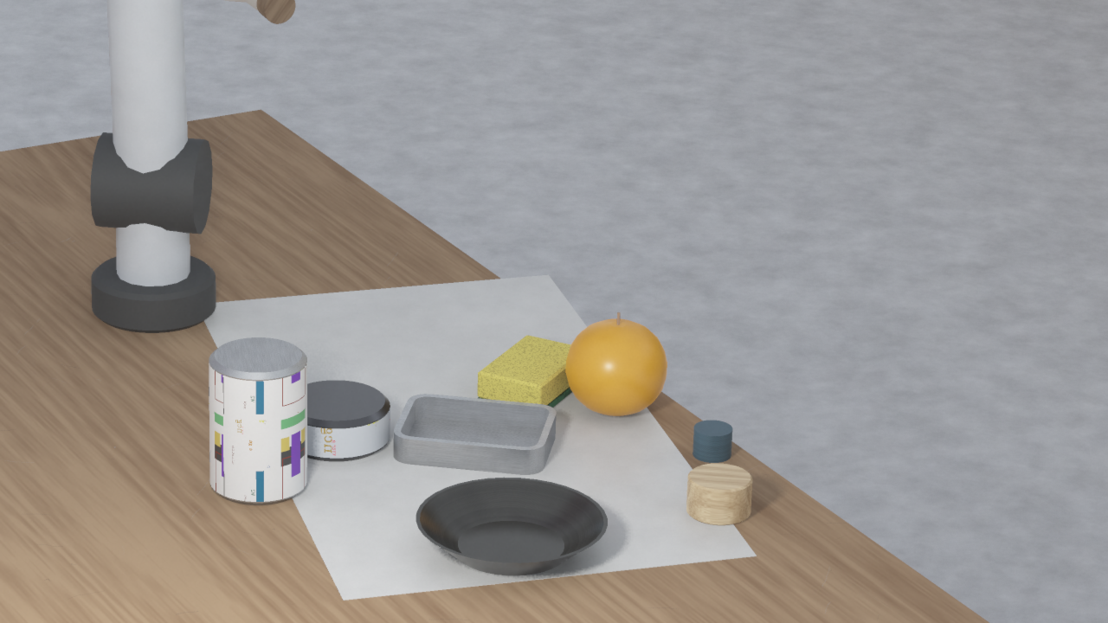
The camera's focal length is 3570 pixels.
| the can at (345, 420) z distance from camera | 2.76 m. |
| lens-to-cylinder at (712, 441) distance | 2.79 m. |
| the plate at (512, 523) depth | 2.68 m. |
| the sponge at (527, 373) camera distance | 2.87 m. |
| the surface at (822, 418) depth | 4.89 m. |
